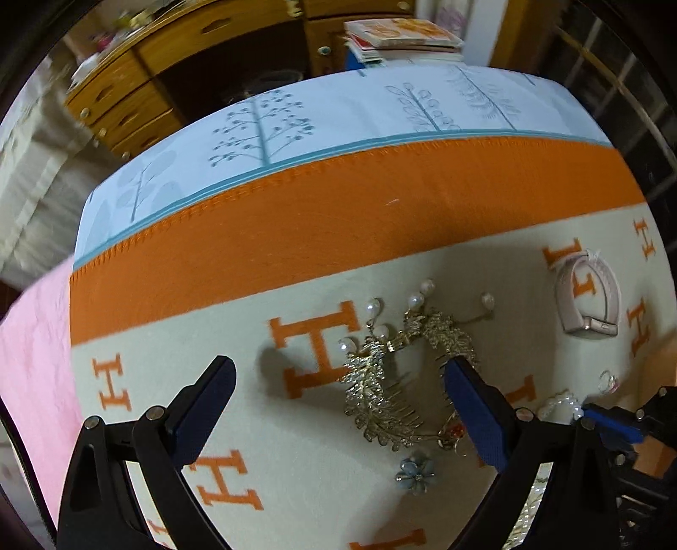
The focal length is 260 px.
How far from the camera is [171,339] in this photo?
139 millimetres

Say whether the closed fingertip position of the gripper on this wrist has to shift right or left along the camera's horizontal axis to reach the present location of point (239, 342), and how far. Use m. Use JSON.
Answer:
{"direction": "left", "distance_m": 0.054}

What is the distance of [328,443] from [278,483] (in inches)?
1.64

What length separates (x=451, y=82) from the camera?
0.173 m

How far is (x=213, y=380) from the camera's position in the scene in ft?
0.298

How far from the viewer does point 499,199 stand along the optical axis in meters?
0.140

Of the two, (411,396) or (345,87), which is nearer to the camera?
(411,396)

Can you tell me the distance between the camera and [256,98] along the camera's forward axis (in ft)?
0.606

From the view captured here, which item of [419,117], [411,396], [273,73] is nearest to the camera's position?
[411,396]

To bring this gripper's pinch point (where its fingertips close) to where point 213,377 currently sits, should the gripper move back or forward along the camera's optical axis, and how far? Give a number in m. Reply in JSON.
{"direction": "back", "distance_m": 0.039}

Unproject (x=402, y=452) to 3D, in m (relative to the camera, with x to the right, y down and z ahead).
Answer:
(0.034, 0.086, 0.114)

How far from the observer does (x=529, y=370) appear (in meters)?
0.115

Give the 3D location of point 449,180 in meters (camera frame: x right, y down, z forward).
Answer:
(0.072, -0.068, 0.146)

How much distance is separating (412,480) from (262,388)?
0.320ft

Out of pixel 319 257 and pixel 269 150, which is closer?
pixel 319 257

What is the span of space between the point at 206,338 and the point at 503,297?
6.81 inches

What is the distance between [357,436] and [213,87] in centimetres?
116.1

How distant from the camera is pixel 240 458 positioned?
119 mm

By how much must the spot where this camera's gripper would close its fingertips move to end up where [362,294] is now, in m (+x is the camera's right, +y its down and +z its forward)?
(0.013, -0.031, 0.004)

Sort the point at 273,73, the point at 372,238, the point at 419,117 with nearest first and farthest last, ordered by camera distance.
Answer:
the point at 372,238 → the point at 419,117 → the point at 273,73

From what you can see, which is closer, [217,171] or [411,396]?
[411,396]

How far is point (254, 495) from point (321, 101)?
287 millimetres

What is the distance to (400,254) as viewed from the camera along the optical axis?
5.41 inches

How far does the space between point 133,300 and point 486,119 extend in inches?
12.36

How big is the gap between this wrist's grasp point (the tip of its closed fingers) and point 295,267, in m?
0.052

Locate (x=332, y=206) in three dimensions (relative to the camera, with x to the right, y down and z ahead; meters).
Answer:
(-0.003, -0.048, 0.148)

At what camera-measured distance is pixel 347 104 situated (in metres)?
0.171
